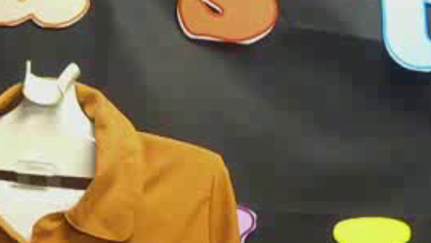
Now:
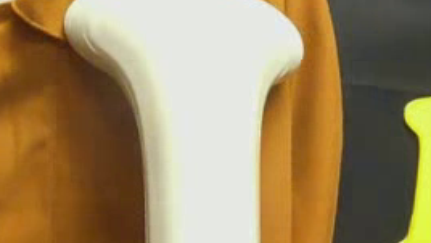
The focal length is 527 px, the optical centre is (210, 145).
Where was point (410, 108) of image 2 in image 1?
[339, 228]
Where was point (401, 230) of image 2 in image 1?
out of view
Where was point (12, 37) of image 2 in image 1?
[64, 230]
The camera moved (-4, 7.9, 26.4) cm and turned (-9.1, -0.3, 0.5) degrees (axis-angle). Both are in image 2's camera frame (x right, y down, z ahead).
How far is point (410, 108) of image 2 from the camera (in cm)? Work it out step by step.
Same point in image 1: (339, 228)
Lens distortion: too large to triangulate
Depth by eye ~ 73.0 cm
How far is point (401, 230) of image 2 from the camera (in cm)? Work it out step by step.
Same point in image 1: out of view, so can't triangulate
Depth by eye ~ 74.7 cm
